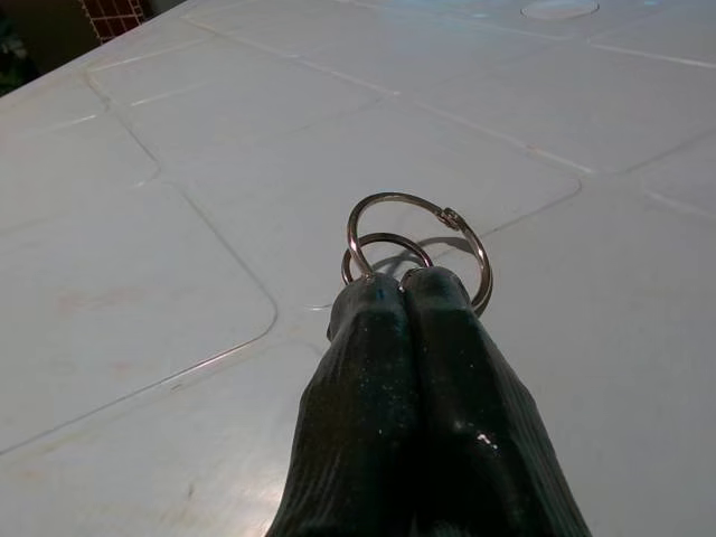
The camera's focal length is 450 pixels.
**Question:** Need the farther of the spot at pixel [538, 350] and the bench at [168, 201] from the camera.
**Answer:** bench at [168, 201]

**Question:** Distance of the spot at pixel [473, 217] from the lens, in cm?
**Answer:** 14.6

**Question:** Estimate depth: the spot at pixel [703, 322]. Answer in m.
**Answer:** 0.107

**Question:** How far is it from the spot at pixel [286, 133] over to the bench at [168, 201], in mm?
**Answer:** 66

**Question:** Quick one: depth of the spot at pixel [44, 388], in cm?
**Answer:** 11.7

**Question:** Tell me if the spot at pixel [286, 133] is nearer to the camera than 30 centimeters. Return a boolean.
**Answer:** True

